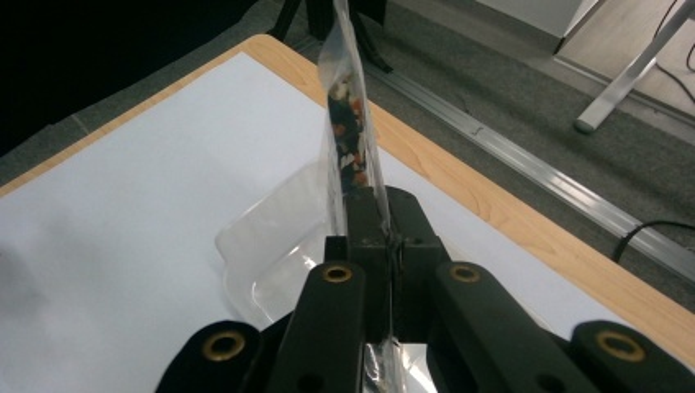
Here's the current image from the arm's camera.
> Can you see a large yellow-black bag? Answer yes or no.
No.
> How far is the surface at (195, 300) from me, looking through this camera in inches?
13.4 inches.
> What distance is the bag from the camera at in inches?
5.1 inches.
